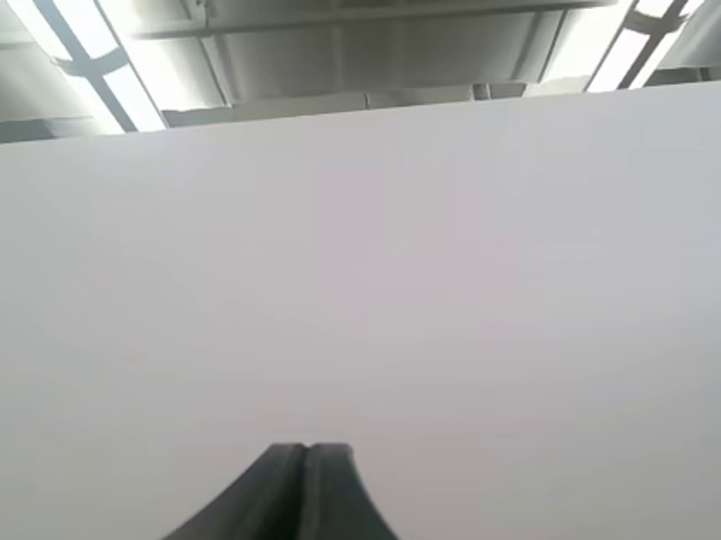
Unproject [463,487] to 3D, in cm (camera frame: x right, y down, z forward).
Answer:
(8.3, 17.7, 53.4)

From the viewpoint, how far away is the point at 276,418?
55.3 centimetres

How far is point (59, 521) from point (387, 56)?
7.628 feet

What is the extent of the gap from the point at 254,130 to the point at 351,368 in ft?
0.794

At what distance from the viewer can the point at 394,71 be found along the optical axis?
8.854ft

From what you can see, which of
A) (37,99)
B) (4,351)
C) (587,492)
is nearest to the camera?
(587,492)

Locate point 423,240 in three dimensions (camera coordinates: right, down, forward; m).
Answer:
(0.056, -0.025, 0.596)

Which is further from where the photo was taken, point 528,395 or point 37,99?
point 37,99

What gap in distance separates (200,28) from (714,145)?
2093 mm

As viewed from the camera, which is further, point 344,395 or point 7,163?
point 7,163

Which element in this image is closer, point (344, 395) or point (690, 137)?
point (344, 395)

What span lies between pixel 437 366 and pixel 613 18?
2.263 m

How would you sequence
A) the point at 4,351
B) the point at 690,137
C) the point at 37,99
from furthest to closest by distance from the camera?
the point at 37,99 → the point at 690,137 → the point at 4,351

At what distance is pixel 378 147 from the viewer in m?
0.627

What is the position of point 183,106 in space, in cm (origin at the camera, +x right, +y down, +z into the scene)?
(-75.0, -69.5, 291.3)

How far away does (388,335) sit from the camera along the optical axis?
571 mm

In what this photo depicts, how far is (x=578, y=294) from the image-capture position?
578 millimetres

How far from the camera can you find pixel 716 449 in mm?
537

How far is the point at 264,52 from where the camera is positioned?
253.6 cm

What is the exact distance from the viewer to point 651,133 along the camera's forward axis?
2.052ft

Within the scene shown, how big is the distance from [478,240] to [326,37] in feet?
6.685

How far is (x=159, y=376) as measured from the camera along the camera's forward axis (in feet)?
1.849

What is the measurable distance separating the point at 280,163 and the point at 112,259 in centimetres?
17.1
